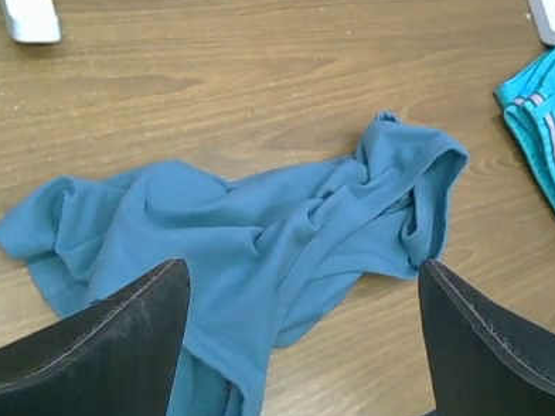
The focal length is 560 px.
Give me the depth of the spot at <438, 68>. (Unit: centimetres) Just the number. 56.8
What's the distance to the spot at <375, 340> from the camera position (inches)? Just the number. 17.9
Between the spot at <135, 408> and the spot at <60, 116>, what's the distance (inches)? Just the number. 13.2
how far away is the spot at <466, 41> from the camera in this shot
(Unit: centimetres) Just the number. 59.9
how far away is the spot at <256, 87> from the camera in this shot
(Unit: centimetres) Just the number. 47.5
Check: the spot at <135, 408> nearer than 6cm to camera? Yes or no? No
